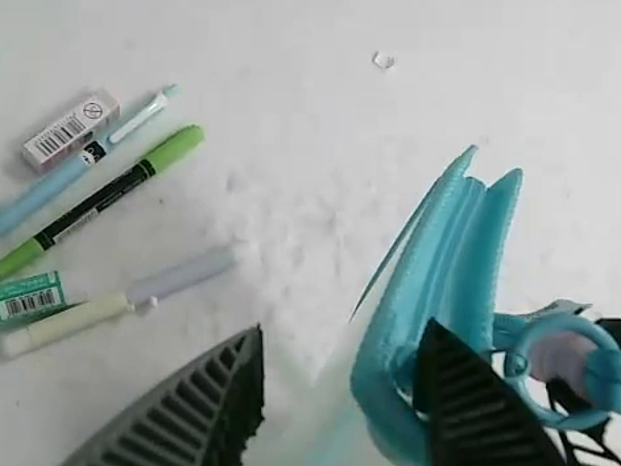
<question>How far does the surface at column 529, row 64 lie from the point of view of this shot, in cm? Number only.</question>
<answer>47.3</answer>
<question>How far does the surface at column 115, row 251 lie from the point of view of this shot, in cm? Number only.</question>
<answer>32.9</answer>
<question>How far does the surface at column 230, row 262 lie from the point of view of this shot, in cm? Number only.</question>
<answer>34.5</answer>
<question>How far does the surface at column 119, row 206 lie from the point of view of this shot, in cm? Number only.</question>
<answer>33.7</answer>
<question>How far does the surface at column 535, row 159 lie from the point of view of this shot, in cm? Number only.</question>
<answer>44.3</answer>
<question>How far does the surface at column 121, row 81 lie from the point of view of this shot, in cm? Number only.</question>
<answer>36.2</answer>
